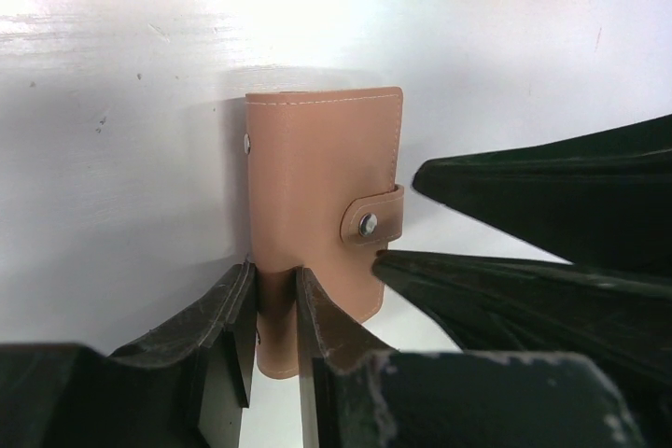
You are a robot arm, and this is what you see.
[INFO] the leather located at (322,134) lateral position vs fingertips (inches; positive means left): -0.6
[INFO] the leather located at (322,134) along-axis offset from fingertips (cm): 2.9
